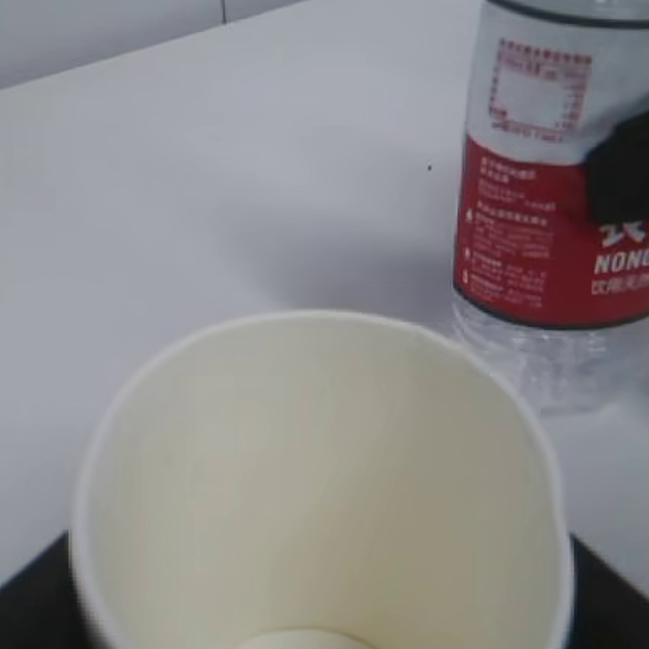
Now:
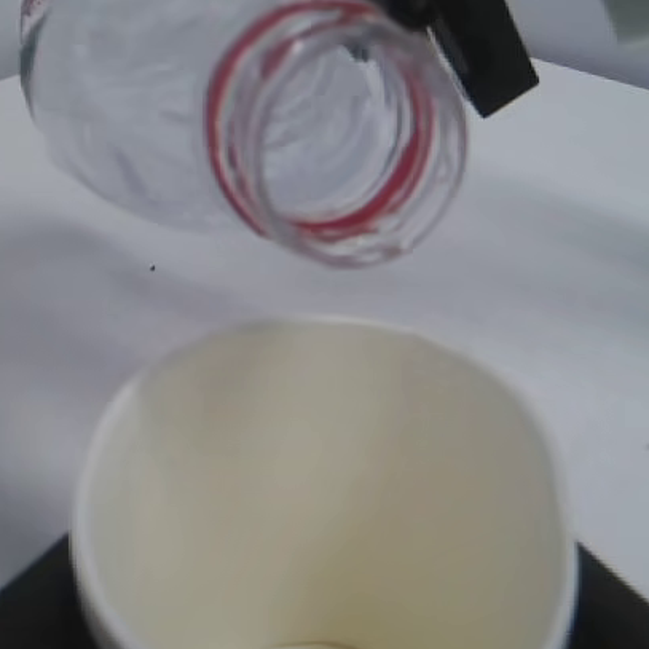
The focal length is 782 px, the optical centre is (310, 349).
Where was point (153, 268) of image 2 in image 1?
[430, 168]
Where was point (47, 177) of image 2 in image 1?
[324, 86]
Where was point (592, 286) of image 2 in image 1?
out of view
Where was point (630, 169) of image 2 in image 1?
out of view
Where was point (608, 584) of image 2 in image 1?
on the gripper
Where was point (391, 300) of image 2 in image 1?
out of view
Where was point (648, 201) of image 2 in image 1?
out of view
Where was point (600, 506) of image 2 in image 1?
out of view
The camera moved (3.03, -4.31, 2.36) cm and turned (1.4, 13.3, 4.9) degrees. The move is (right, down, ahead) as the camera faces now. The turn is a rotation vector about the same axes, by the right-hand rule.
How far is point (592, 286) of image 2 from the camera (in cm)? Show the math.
In image 1: out of view, so can't triangulate
Depth ≈ 37.7 cm
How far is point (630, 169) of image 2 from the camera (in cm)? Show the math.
In image 1: out of view, so can't triangulate
Depth ≈ 49.0 cm
